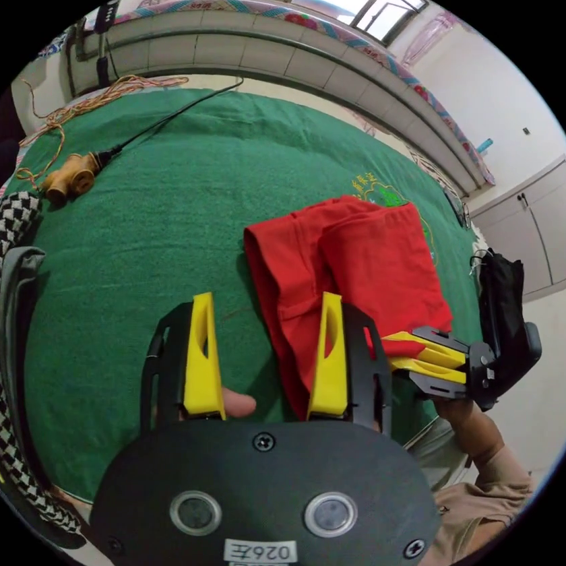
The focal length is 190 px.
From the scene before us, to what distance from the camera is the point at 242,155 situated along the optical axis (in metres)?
0.260

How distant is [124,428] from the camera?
0.366 feet

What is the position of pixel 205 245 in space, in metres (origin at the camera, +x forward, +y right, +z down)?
(0.197, -0.084, -0.042)

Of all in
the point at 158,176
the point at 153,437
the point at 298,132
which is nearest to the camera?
the point at 153,437

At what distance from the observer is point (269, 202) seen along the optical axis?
24.2 centimetres

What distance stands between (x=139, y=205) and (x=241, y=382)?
0.239 meters

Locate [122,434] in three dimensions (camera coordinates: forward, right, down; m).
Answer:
(0.108, -0.162, 0.153)

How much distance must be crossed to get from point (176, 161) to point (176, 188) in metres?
0.059

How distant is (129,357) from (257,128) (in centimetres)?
40.9

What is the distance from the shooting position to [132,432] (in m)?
0.113

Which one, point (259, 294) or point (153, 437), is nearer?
point (153, 437)

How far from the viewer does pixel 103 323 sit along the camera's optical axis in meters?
0.136

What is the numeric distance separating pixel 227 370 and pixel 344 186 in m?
0.348

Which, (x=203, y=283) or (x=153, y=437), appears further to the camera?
(x=203, y=283)

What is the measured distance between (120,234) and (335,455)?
10.29 inches

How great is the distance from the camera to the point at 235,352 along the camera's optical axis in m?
0.178

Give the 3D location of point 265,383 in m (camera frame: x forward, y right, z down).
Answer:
(0.179, -0.018, 0.104)

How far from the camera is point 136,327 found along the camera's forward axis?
5.89 inches

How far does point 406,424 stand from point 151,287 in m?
0.429

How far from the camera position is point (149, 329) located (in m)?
0.153

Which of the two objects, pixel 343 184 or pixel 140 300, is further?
pixel 343 184

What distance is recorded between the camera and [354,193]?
12.88 inches

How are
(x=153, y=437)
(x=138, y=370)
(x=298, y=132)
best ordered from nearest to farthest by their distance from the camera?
(x=153, y=437)
(x=138, y=370)
(x=298, y=132)
